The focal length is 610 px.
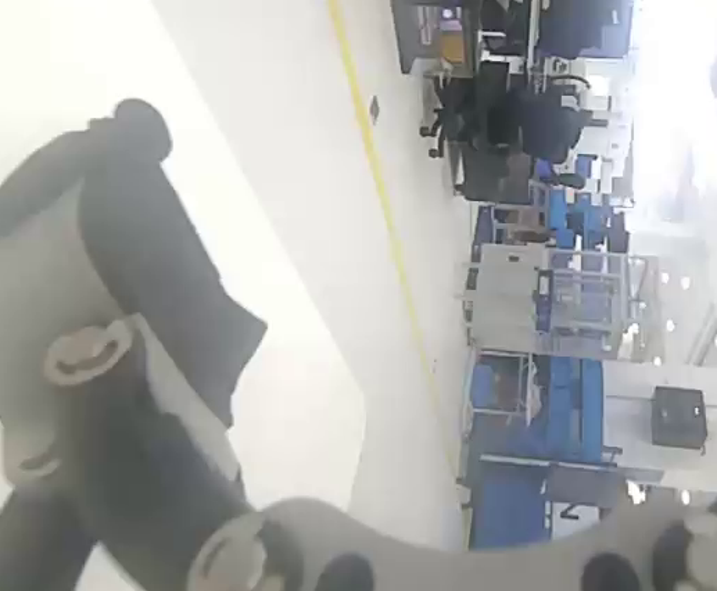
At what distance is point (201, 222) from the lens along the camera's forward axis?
48.4 cm

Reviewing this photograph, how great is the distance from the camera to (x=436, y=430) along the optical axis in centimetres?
534.5

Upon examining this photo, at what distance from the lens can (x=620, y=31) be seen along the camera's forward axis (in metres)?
3.151

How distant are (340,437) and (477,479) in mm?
5911

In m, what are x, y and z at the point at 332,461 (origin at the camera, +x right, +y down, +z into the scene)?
(-0.018, 0.194, 0.884)

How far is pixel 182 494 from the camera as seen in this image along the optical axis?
8.4 cm

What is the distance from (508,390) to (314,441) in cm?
614.9

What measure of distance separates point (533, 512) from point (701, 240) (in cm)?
330.6

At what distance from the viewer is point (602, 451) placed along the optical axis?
647.8 cm

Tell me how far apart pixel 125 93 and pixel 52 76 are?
0.054 metres

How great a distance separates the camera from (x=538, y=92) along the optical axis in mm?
3692

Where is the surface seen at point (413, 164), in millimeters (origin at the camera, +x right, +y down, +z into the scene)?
(353, -821, 3741)

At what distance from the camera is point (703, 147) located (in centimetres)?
586.7

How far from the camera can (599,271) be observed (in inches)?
249.39

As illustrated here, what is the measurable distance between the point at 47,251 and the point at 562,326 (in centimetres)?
672.4

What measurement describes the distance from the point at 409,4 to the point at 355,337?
65.15 inches

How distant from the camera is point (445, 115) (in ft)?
12.515

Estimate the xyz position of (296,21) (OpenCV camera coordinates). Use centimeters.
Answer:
(-21.1, -94.2, 204.8)
